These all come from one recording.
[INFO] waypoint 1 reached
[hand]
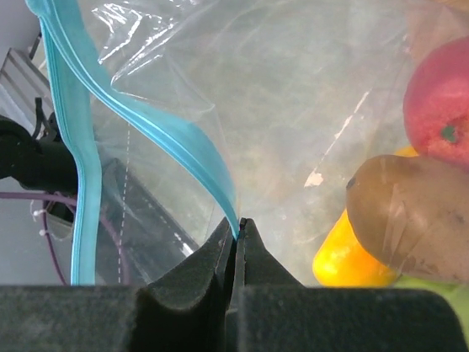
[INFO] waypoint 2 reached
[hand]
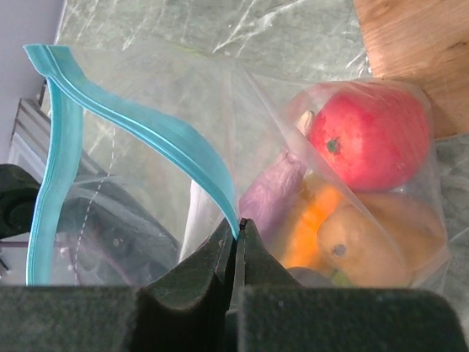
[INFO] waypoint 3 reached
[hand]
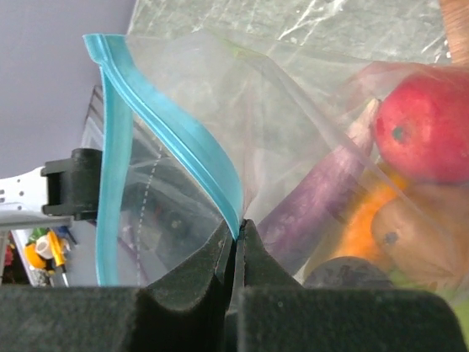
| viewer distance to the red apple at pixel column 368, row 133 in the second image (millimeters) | 209 |
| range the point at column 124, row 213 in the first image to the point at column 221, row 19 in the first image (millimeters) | 248 |
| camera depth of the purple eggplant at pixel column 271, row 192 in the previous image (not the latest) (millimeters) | 248 |
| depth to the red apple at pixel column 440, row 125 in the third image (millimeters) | 212 |
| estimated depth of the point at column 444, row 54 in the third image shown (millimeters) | 269 |
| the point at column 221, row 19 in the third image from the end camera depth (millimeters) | 393 |
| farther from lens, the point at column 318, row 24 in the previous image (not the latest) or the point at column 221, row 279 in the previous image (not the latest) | point at column 318, row 24 in the previous image (not the latest) |
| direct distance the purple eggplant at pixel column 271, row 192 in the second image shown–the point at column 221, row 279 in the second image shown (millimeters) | 165 |
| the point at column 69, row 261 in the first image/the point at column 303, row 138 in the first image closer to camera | point at column 303, row 138 in the first image |
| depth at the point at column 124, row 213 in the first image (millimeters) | 443 |
